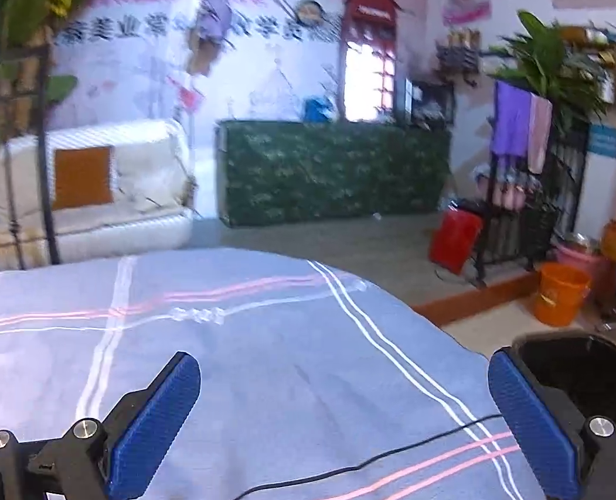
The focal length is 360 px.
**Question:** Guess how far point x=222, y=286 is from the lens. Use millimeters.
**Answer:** 521 millimeters

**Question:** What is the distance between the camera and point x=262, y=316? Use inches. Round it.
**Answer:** 18 inches

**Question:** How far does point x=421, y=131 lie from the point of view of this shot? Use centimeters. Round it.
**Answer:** 282 centimeters

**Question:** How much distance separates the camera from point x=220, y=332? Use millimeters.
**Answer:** 421 millimeters

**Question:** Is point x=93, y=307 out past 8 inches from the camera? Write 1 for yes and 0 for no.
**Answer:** 1

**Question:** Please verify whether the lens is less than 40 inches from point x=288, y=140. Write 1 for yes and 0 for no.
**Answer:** 0

